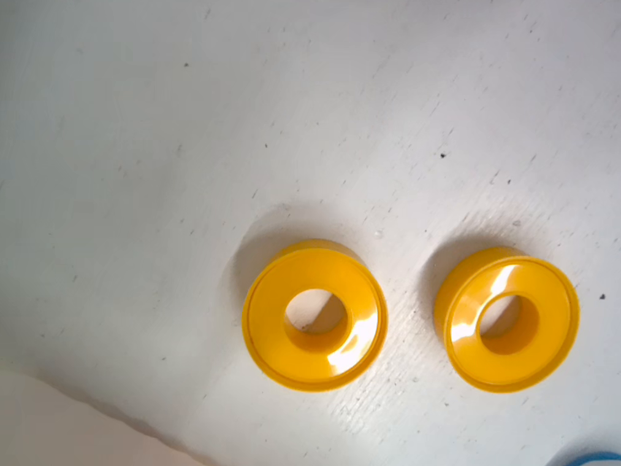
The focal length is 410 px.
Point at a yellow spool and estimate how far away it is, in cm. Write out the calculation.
Pixel: (506, 363)
Edges: (476, 386), (531, 257)
Size in pixels = √((531 − 476)² + (386 − 257)²) = 140 px
Actual size ≈ 5.6 cm
Depth = focal length × actual size / size in pixels = 410 × 5.6 / 140 = 16.4 cm
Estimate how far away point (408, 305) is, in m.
0.180
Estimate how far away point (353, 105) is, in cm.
15.5
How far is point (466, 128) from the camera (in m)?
0.161
